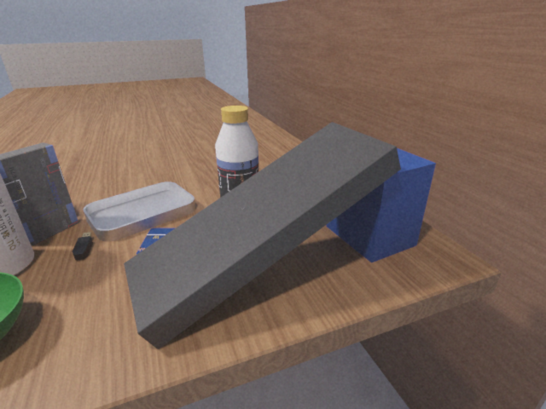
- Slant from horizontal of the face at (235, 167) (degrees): 90
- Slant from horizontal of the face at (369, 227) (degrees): 90
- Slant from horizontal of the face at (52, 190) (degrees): 90
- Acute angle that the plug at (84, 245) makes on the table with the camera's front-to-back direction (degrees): 13
